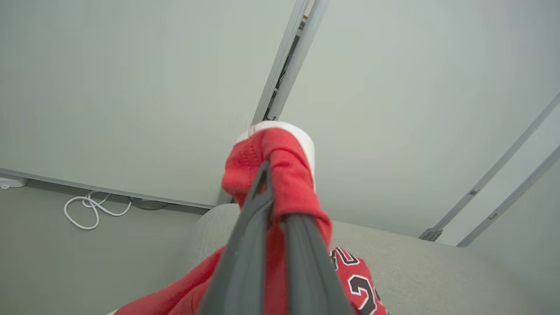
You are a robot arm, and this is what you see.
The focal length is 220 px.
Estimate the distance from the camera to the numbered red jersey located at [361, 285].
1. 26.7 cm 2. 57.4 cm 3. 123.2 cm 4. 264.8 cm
1. 26.7 cm
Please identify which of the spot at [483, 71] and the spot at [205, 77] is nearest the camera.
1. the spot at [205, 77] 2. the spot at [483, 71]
1. the spot at [205, 77]
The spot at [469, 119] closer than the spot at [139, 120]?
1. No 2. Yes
1. No
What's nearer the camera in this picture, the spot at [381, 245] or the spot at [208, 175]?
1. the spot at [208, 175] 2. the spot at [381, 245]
2. the spot at [381, 245]
